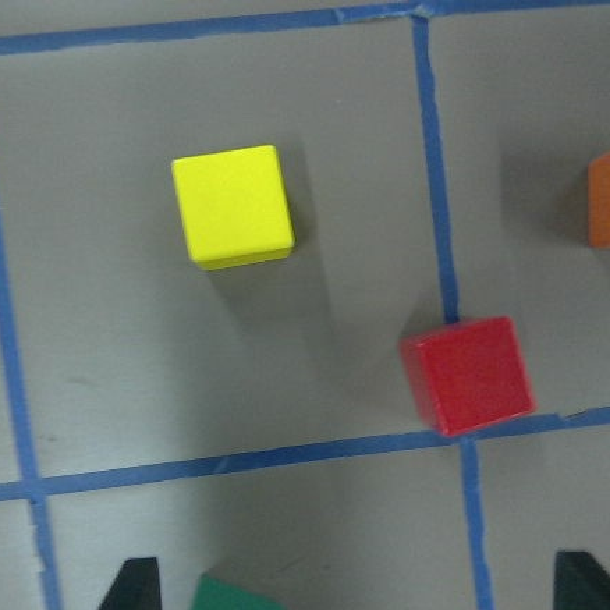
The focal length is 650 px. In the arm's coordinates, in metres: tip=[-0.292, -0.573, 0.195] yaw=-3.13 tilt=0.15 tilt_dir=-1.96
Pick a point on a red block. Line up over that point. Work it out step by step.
Red block: at (467, 372)
Spot straight below the gripper: (306, 451)
Gap right in the picture ~ 0.077 m
Gap up in the picture ~ 0.043 m
Picture right, in the arm's axes = (cos(yaw), sin(yaw)) = (cos(-3.13), sin(-3.13)) = (-1.000, -0.012)
Picture up, in the arm's axes = (-sin(yaw), cos(yaw)) = (0.012, -1.000)
Move = gap right * picture right + gap up * picture up = 0.077 * (-1.000, -0.012) + 0.043 * (0.012, -1.000) = (-0.076, -0.044) m
Target = tip + move = (-0.292, -0.573) + (-0.076, -0.044) = (-0.368, -0.617) m
Distance to move = sqrt((-0.076)**2 + (-0.044)**2) = 0.088 m
Lined up before the move (within 0.02 m)? 0.088 >= 0.02, so no
